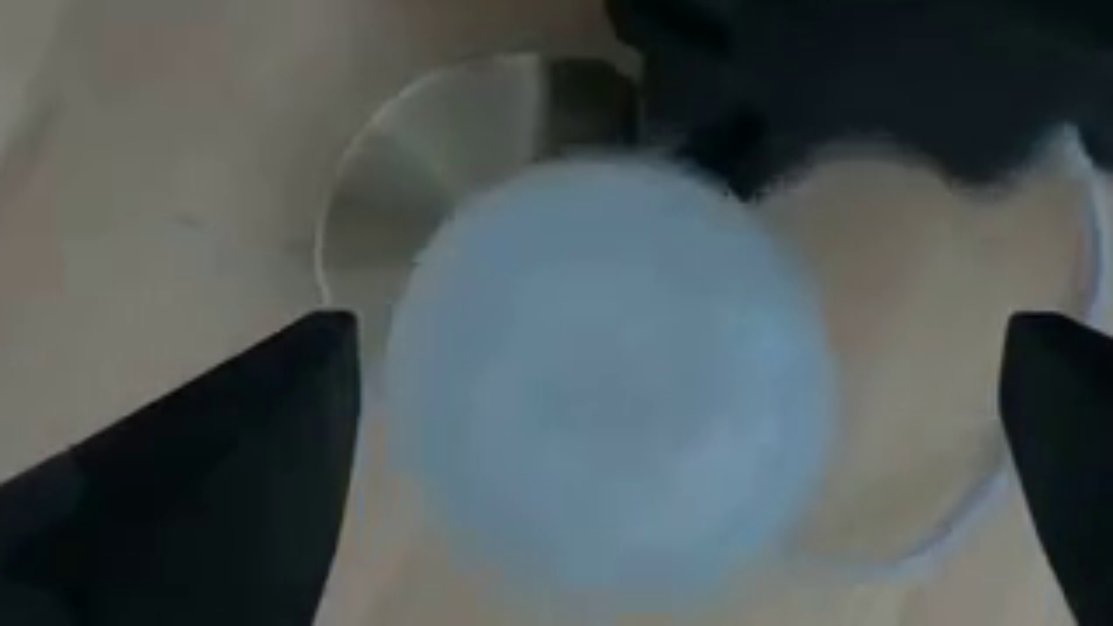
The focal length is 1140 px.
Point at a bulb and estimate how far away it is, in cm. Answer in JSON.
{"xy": [614, 400], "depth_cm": 14.4}
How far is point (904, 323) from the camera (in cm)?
29.9
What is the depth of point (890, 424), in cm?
30.0
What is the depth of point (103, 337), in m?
0.272
